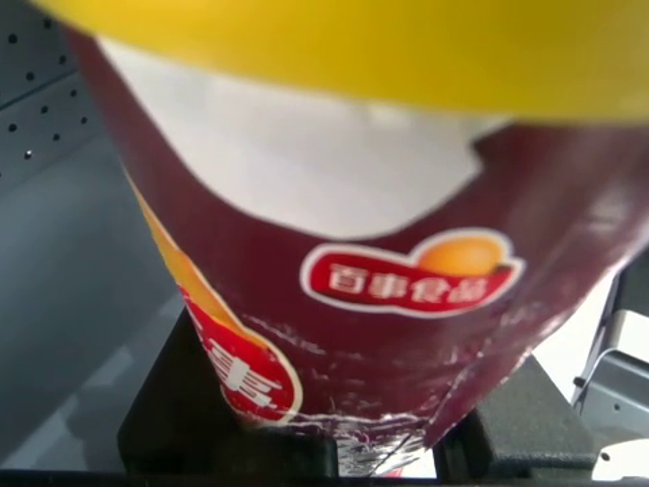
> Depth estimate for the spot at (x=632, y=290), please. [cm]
47.7 centimetres
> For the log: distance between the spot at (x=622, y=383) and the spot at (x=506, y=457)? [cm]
44.9 centimetres
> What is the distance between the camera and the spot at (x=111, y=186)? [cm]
27.1 centimetres
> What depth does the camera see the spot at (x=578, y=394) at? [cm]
43.8 centimetres
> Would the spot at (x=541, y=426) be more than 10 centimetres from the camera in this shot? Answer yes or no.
no
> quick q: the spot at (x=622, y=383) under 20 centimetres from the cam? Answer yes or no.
no
